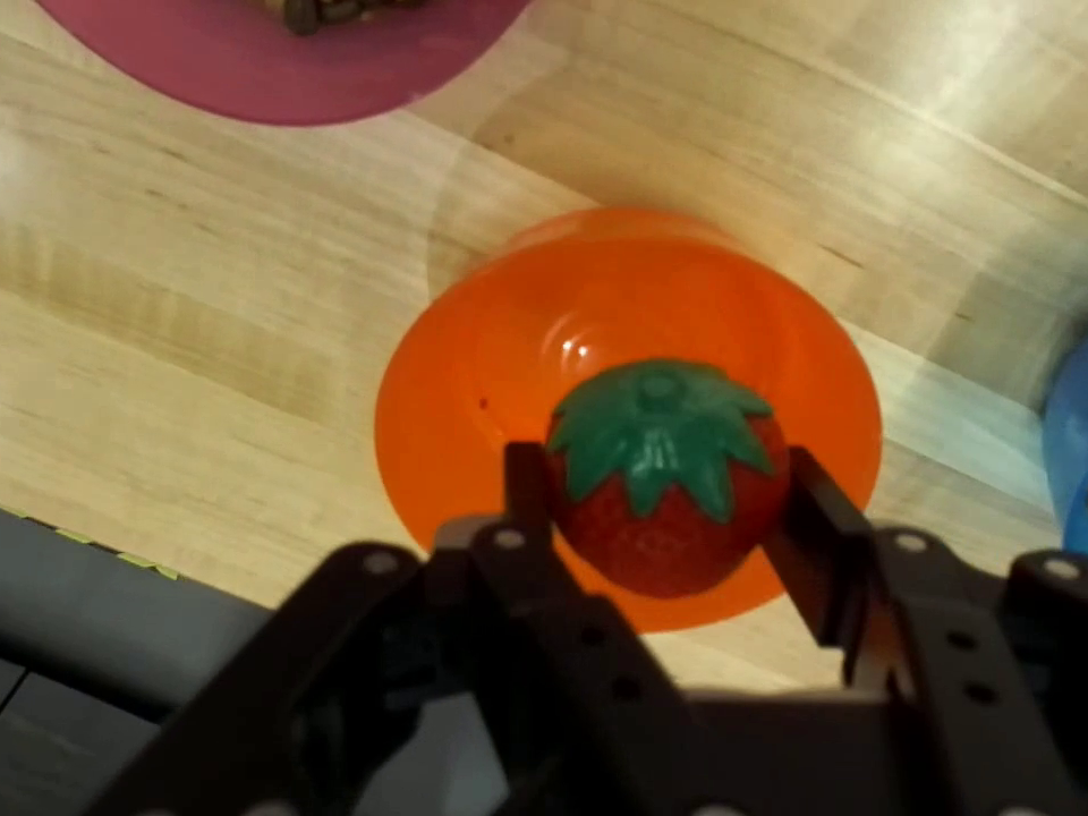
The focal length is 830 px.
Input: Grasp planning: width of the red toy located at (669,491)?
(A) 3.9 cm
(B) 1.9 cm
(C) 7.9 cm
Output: A
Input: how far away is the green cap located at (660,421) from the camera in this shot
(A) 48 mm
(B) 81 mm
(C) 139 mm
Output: C
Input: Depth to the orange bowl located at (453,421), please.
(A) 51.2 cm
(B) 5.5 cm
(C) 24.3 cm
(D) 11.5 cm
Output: C
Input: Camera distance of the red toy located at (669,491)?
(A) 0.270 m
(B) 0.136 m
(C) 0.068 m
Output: B
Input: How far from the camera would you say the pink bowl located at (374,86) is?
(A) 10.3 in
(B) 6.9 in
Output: B
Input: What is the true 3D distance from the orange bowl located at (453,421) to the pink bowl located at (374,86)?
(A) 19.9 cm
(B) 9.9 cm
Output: B
